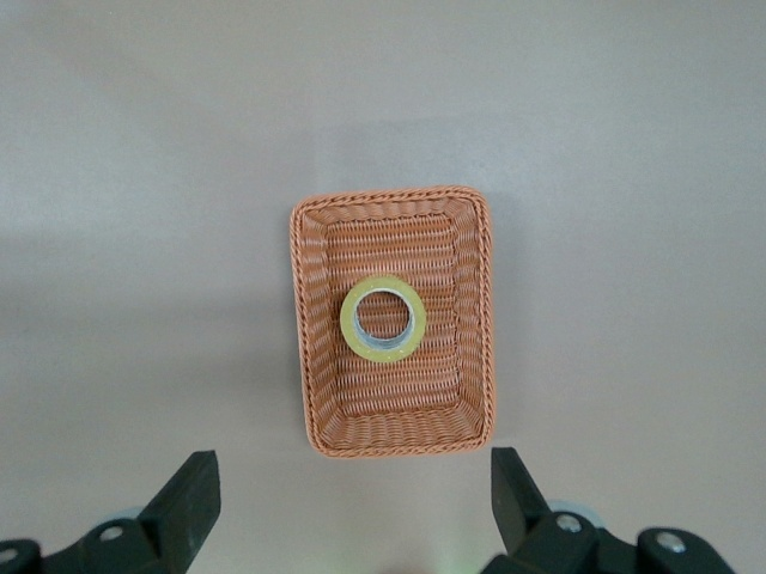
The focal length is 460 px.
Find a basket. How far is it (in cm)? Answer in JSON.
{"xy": [426, 403], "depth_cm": 65.0}
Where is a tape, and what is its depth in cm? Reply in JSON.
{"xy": [376, 349], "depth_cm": 59.8}
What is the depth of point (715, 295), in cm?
62.0
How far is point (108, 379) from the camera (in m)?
0.647
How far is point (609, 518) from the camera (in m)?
0.668
